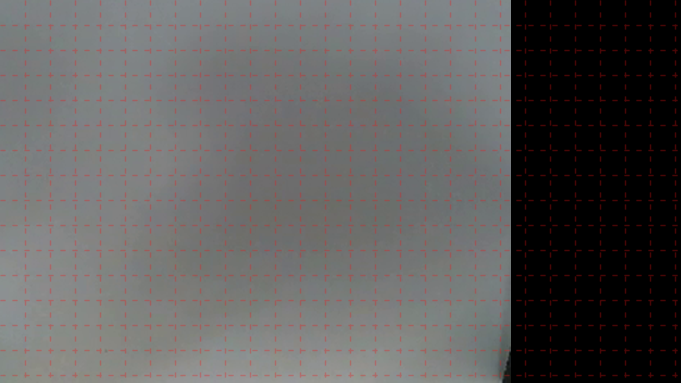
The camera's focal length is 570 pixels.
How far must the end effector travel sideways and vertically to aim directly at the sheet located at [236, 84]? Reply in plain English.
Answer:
Just 1 mm to the left and 43 mm up.
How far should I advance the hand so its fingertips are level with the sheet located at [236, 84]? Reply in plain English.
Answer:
The sheet located at [236, 84] is 13 mm ahead.
